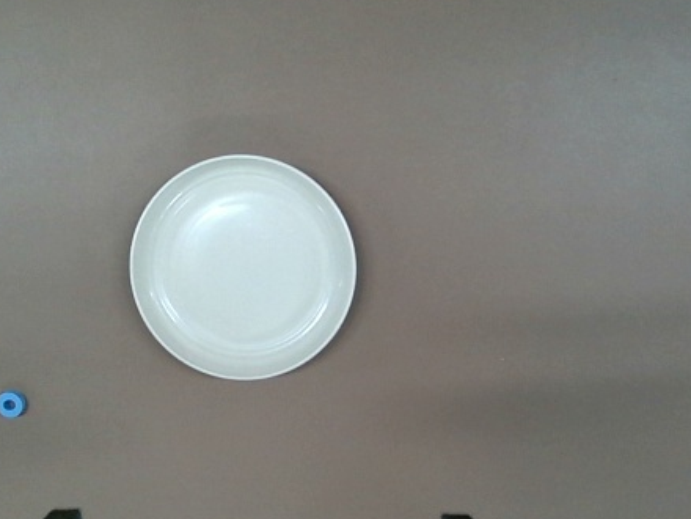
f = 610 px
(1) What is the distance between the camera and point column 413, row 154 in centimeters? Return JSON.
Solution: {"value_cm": 55.4}
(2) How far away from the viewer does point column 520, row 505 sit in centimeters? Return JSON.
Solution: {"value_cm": 59.5}
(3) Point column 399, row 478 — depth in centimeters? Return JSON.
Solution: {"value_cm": 58.5}
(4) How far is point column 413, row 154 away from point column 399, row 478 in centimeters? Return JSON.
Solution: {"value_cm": 30.9}
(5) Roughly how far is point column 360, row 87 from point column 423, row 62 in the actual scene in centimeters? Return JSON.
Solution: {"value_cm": 5.8}
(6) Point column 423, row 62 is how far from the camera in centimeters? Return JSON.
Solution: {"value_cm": 54.6}
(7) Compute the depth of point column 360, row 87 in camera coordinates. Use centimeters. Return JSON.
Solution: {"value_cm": 54.5}
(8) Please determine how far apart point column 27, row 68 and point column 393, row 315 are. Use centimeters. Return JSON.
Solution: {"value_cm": 39.3}
